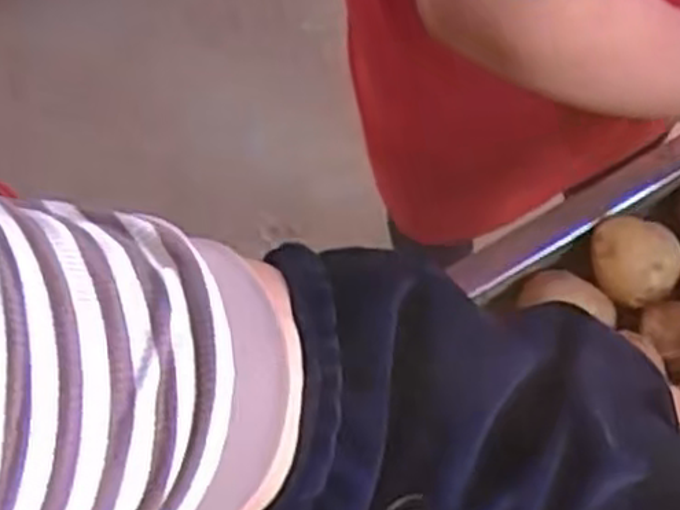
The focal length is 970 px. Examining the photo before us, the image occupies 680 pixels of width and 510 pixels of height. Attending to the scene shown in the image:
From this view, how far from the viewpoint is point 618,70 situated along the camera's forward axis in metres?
0.529

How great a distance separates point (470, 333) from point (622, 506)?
0.222 ft

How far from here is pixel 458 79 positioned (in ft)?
2.877

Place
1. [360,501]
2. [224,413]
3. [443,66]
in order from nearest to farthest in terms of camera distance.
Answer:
[224,413], [360,501], [443,66]

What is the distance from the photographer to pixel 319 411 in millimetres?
276

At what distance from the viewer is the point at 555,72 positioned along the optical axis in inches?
20.43

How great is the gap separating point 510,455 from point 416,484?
3.1cm

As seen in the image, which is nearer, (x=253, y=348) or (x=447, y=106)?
(x=253, y=348)

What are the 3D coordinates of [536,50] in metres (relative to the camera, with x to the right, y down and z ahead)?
(0.102, -0.106, 0.498)

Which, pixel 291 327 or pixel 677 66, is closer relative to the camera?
pixel 291 327

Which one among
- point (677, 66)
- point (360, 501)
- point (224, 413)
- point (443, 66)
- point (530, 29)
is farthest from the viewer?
point (443, 66)

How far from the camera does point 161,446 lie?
0.810ft

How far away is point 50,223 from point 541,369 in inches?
5.57

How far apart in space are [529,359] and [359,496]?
0.064 m

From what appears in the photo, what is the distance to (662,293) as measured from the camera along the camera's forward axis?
629 millimetres

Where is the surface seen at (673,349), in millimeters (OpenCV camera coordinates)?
(208, 59, 587)

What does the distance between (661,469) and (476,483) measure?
2.20 inches

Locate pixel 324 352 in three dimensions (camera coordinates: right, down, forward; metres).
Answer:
(-0.004, 0.028, 0.276)

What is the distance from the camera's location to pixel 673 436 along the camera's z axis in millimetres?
287

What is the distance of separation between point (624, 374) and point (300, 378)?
0.325ft

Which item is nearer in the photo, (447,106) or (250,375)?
(250,375)

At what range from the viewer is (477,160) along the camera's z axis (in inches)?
39.00

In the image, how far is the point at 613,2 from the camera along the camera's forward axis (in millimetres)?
480
